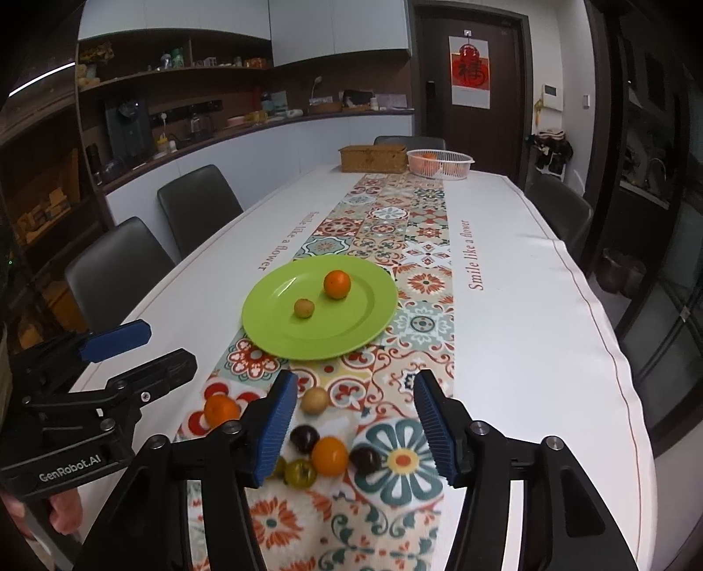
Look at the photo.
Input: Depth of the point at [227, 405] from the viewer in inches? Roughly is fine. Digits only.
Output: 9
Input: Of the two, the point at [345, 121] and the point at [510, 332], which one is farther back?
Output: point at [345, 121]
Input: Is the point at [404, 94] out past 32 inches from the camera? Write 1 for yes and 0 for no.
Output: 1
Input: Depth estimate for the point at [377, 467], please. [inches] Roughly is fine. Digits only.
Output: 8
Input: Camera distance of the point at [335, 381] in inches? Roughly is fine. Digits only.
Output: 12
